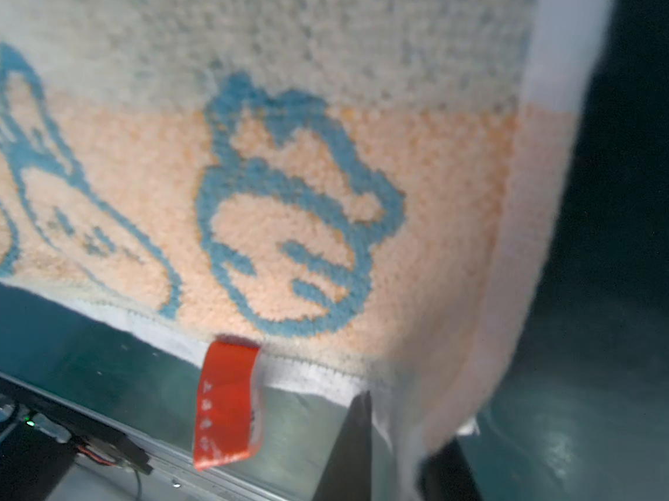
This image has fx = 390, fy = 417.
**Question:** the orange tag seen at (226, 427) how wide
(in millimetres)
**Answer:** 17 millimetres

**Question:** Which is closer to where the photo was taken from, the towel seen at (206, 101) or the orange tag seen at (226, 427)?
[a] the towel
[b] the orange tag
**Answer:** [a] the towel

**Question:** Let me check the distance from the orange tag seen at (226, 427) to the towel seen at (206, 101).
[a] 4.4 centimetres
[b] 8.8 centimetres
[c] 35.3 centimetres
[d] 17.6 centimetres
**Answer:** [b] 8.8 centimetres

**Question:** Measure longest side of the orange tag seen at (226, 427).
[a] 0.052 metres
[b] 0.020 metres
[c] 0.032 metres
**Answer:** [c] 0.032 metres

